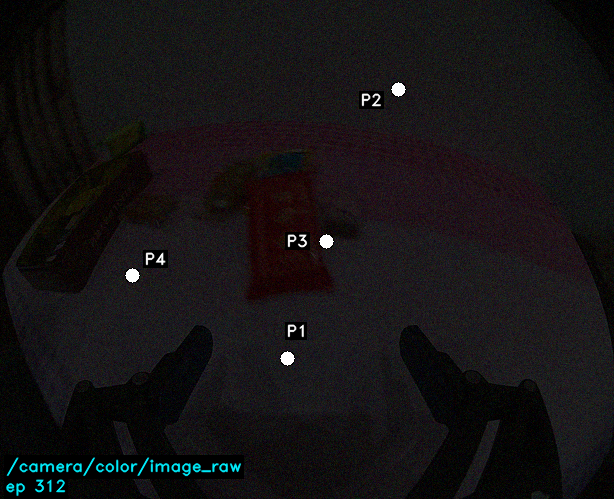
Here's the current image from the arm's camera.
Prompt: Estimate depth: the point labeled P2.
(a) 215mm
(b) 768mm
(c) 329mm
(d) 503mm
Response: (c) 329mm

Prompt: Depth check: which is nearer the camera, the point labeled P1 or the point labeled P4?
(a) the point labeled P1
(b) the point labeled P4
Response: (a) the point labeled P1

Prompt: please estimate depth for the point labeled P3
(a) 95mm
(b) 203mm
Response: (b) 203mm

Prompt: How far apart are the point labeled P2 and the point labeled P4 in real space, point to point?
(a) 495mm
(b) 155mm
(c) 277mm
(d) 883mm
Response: (a) 495mm

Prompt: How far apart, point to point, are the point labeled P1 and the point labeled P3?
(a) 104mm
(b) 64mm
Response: (a) 104mm

